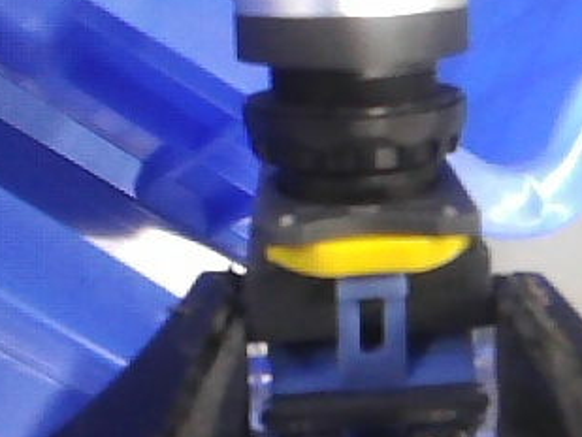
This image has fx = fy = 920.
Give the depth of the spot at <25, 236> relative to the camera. ~16.5 centimeters
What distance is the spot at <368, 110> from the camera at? ~10.3 centimeters
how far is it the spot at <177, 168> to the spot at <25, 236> ~11.6 centimeters
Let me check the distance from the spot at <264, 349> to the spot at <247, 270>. ~1.0 centimeters
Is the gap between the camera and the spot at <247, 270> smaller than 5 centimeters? No
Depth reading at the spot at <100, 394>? ~9.2 centimeters
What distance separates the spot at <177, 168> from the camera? ~27.8 centimeters
